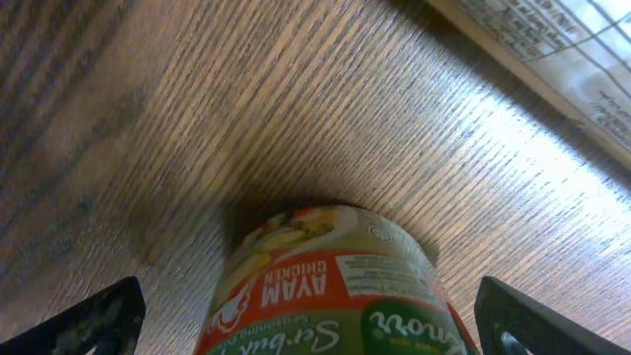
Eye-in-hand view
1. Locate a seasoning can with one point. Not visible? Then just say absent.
(335, 287)
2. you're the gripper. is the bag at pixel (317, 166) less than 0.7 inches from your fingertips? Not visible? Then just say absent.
absent
